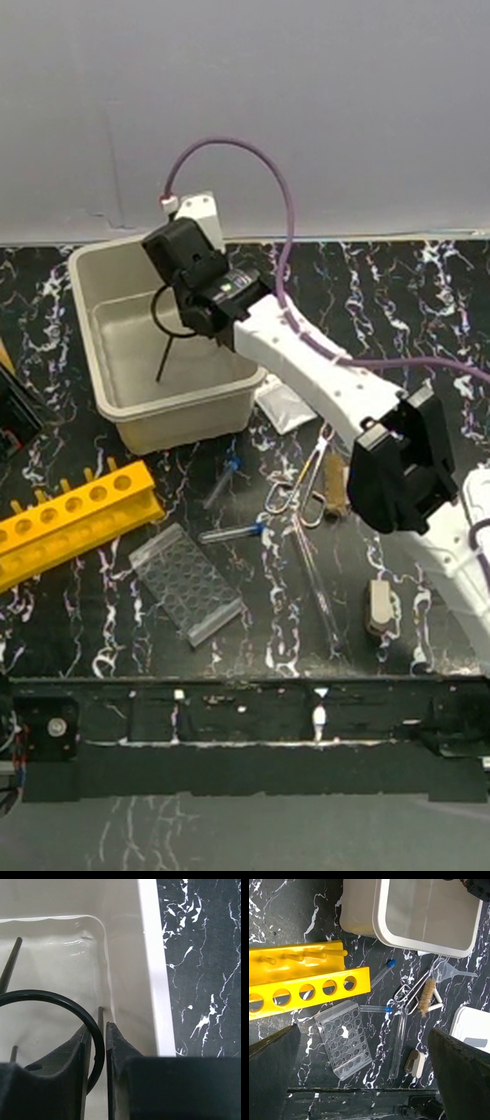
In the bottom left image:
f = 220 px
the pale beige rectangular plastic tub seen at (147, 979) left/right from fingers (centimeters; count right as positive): +3
